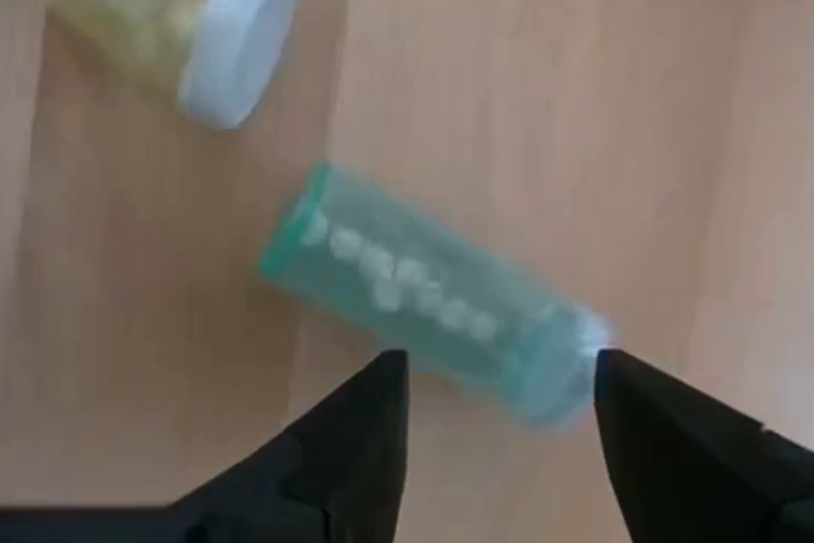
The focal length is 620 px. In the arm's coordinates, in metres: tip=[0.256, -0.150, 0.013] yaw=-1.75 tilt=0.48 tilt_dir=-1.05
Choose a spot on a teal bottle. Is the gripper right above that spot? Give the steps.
Teal bottle: at (431, 314)
Going straight down, the gripper lands at: (480, 386)
Offset right in the image ~ -0.010 m
Offset up in the image ~ 0.014 m
Image right, in the arm's axes = (cos(yaw), sin(yaw)) = (cos(-1.75), sin(-1.75)) = (-0.178, -0.984)
Image up, in the arm's axes = (-sin(yaw), cos(yaw)) = (0.984, -0.178)
Move = offset right * image right + offset up * image up = -0.010 * (-0.178, -0.984) + 0.014 * (0.984, -0.178) = (0.016, 0.007) m
Target = tip + move = (0.256, -0.150) + (0.016, 0.007) = (0.272, -0.143) m
Distance to move = sqrt(0.016**2 + 0.007**2) = 0.017 m
Lined up (within 0.02 m)? 0.017 < 0.02, so yes
